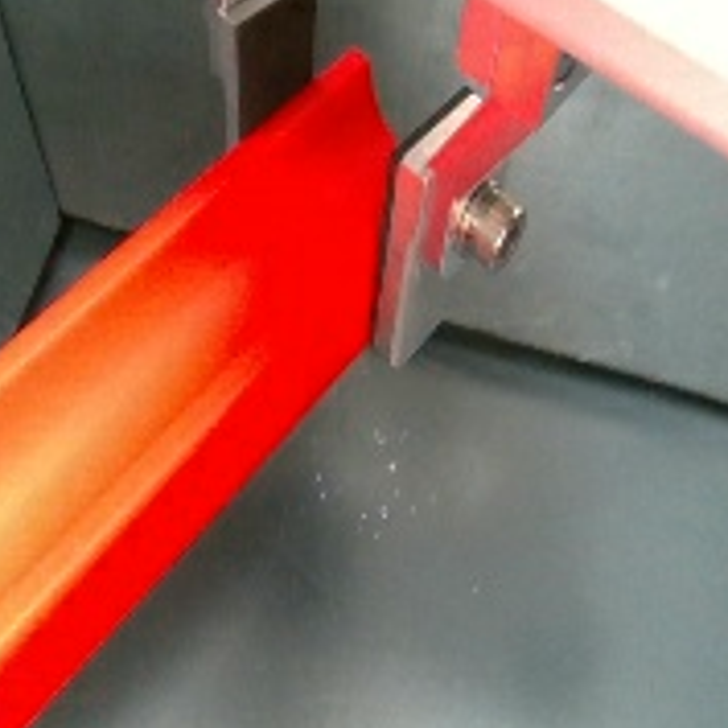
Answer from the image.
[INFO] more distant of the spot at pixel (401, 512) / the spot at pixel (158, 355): the spot at pixel (401, 512)
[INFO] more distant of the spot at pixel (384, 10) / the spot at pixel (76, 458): the spot at pixel (384, 10)
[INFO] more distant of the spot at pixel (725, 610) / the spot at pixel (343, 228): the spot at pixel (725, 610)
